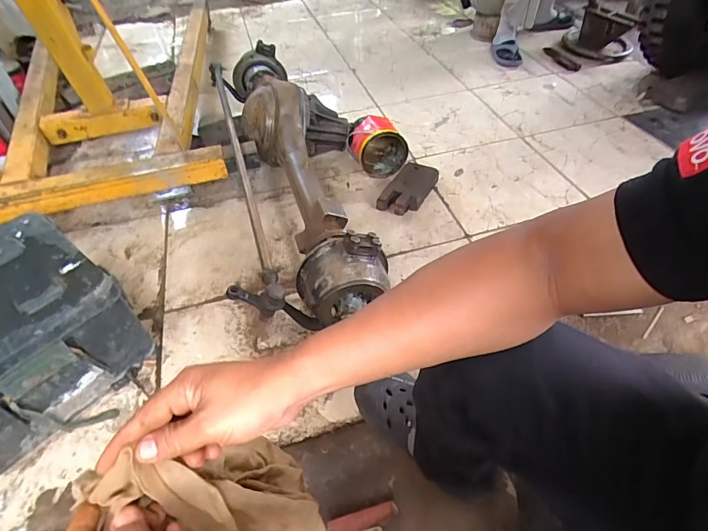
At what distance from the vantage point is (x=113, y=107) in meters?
1.266

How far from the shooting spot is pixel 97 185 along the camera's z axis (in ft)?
3.493

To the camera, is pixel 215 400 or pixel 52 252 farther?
pixel 52 252

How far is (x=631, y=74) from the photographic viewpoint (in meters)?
1.336

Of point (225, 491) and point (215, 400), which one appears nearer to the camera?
point (215, 400)

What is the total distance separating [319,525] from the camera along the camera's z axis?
1.385 feet

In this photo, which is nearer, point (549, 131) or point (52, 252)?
point (52, 252)

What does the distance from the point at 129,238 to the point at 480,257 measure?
1.109 metres

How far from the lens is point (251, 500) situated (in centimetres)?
36.6

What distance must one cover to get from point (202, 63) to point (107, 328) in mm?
1293

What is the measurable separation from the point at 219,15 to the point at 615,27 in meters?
1.948

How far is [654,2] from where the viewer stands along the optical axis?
1050 mm

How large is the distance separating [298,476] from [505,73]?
146.2 cm

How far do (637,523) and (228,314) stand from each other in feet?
2.749

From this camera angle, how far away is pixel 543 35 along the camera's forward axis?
4.804 feet

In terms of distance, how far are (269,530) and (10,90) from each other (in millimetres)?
1580

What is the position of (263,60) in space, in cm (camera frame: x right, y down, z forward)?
(-30.8, -70.2, 142.1)

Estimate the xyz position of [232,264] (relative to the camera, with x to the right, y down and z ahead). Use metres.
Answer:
(-0.323, -0.002, 1.109)

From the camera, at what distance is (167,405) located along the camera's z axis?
0.310 metres

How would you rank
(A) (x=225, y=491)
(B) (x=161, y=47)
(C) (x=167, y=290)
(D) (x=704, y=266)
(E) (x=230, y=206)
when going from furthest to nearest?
(B) (x=161, y=47), (E) (x=230, y=206), (C) (x=167, y=290), (A) (x=225, y=491), (D) (x=704, y=266)

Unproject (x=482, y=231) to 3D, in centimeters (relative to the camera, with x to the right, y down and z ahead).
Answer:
(34.2, -9.1, 108.7)

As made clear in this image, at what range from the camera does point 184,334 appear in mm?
952

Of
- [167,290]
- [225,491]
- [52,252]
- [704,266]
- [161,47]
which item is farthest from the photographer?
[161,47]
